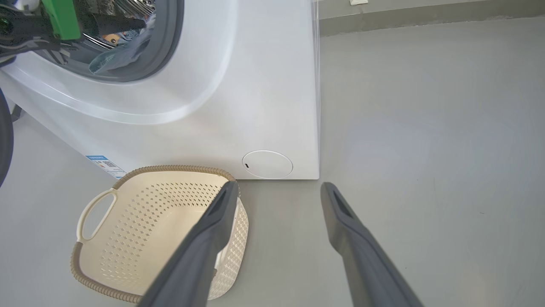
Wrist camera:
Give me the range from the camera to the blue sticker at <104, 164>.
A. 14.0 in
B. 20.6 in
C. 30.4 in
B
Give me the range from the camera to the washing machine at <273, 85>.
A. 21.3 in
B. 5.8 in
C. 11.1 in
C
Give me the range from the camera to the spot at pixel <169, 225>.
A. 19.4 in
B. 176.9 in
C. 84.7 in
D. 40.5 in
A
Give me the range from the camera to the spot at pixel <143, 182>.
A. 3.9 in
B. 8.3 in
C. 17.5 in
C
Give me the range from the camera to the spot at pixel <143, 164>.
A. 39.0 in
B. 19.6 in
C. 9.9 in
B
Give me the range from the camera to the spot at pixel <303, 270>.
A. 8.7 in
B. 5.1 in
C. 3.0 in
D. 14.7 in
D
